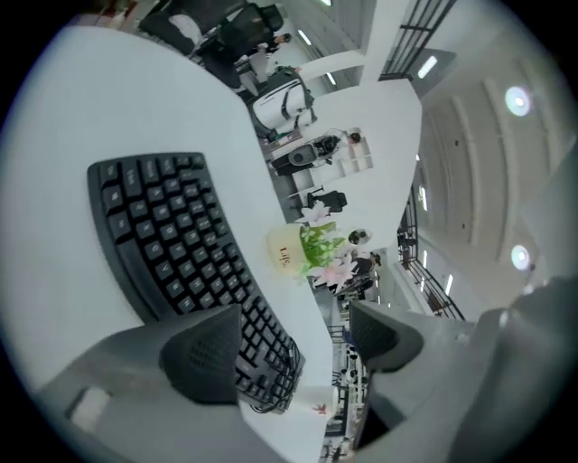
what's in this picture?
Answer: a gripper is reaching over a white desk with a black keyboard and a pot of pink and white flowers on it, in a big room with more furniture in the background.
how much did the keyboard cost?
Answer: can't tell from the photo
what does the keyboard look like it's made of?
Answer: it looks like it's made of plastic.
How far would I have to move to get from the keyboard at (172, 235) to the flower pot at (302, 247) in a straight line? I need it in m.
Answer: 0.22
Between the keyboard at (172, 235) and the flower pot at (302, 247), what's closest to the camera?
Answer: keyboard
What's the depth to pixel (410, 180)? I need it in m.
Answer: 2.18
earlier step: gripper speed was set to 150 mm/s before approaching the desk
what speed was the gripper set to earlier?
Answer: it was set to 150 mm/s.
